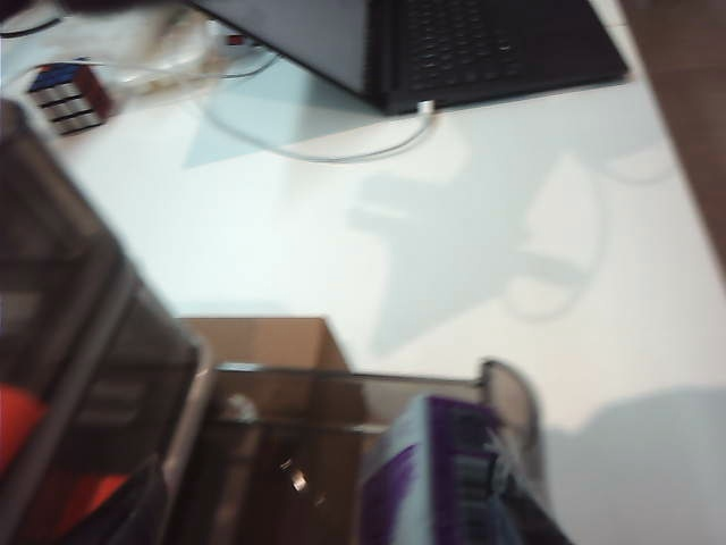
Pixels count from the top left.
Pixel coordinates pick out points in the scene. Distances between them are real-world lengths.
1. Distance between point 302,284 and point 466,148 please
189 mm
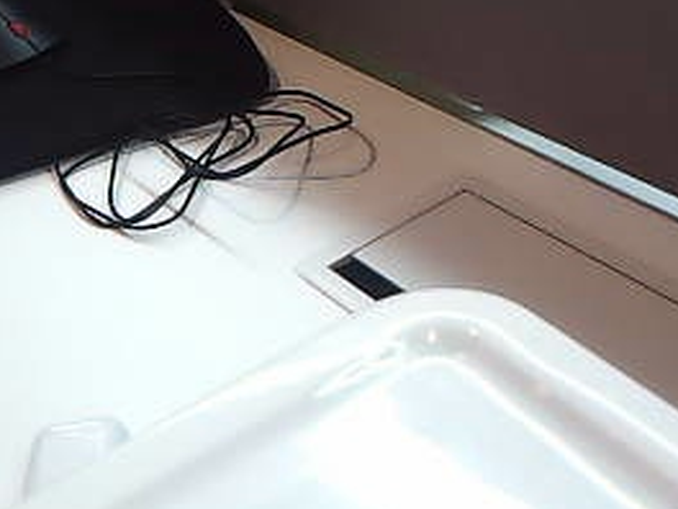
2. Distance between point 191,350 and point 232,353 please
21 mm
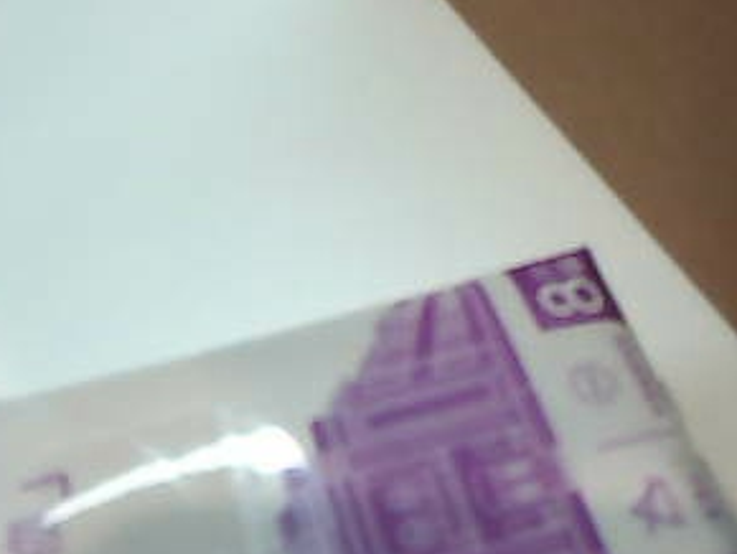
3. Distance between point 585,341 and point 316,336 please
23 mm
